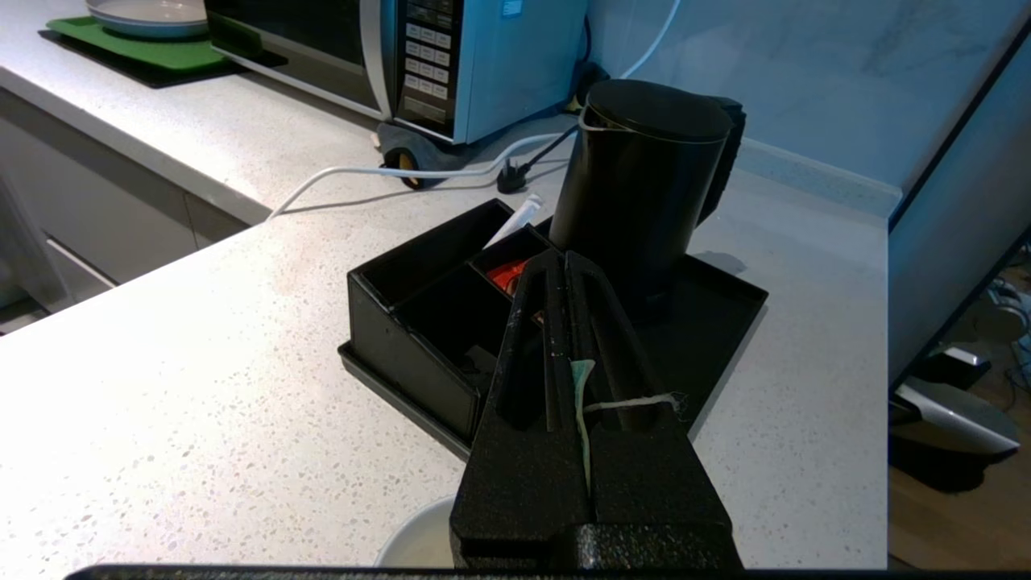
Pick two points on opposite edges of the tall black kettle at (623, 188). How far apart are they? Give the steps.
True size ≈ 12.8 cm
Opposite edges: (567, 170), (705, 216)
Size in pixels = √((705 − 567)² + (216 − 170)²) = 145 px
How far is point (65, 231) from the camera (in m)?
1.006
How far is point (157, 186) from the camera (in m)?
0.716
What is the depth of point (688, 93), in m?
0.452
